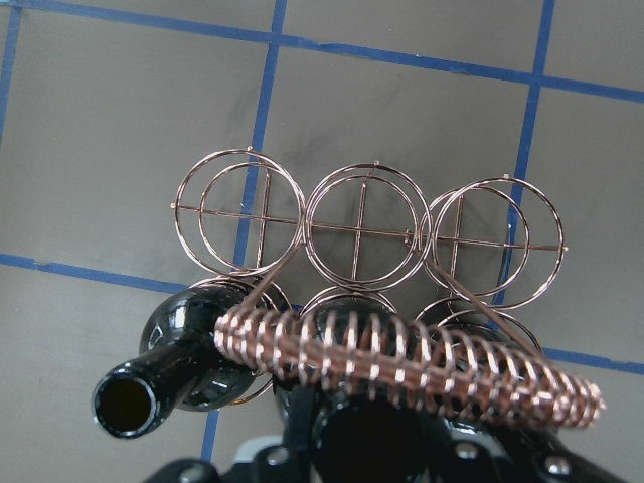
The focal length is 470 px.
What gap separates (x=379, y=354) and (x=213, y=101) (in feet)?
1.164

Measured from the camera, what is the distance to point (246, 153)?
0.417 m

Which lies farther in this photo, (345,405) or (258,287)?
(258,287)

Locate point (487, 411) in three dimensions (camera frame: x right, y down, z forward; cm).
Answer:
(4.4, 4.7, 12.7)

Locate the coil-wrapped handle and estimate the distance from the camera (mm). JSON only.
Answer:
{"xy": [403, 352], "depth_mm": 131}

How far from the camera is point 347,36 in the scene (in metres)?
0.418

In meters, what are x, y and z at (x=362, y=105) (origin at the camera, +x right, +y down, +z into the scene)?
(0.031, -0.120, 0.420)

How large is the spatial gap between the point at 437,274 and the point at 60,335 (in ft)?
1.166

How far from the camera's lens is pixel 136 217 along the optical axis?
0.431 metres

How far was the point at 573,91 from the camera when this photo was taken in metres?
0.413

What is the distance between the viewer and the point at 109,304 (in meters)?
0.434

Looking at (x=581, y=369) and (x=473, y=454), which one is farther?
(x=581, y=369)

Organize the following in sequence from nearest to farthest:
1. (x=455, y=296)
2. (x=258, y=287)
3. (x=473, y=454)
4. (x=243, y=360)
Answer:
(x=473, y=454) → (x=243, y=360) → (x=258, y=287) → (x=455, y=296)

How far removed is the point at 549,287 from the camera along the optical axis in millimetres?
419

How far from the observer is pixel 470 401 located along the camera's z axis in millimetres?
126

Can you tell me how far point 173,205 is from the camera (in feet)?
1.366

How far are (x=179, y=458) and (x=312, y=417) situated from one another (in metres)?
0.368

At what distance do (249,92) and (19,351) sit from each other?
32.7 cm
